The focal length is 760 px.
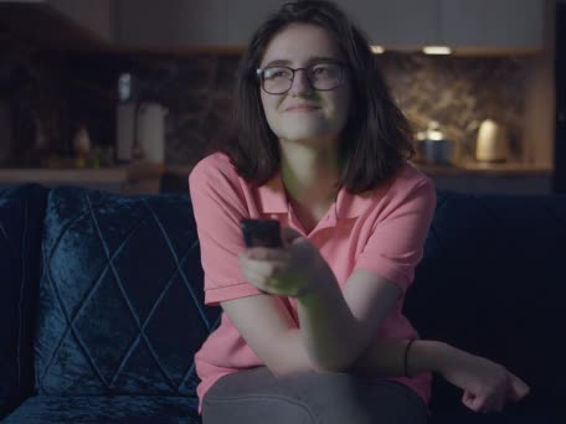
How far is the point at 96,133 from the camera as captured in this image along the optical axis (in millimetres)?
4400

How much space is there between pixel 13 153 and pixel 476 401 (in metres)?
2.72

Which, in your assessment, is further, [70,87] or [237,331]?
[70,87]

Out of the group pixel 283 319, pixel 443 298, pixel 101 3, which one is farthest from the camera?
pixel 101 3

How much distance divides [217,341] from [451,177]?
111 inches

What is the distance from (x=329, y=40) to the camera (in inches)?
48.7

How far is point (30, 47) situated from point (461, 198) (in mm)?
2769

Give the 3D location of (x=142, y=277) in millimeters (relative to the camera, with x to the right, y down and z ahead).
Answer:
(-276, 128, 1516)

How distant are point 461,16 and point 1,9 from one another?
7.90 ft

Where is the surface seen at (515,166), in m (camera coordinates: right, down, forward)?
(1.25, -0.24, 4.05)

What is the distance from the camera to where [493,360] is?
4.76 ft

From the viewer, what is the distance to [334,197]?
1304 mm

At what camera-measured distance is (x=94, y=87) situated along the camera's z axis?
438 centimetres

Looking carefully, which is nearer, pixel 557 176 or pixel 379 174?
pixel 379 174

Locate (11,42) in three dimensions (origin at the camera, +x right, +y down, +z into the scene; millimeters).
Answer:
(-1167, -730, 3353)

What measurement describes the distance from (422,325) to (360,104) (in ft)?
1.47

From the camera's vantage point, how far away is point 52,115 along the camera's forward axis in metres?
4.06

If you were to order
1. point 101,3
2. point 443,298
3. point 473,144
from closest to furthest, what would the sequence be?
point 443,298, point 101,3, point 473,144

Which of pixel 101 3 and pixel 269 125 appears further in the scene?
pixel 101 3

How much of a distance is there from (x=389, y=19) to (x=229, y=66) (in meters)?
0.98

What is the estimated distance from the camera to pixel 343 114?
1.22 metres

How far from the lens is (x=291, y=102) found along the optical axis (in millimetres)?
1187

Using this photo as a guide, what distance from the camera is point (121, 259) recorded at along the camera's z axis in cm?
153
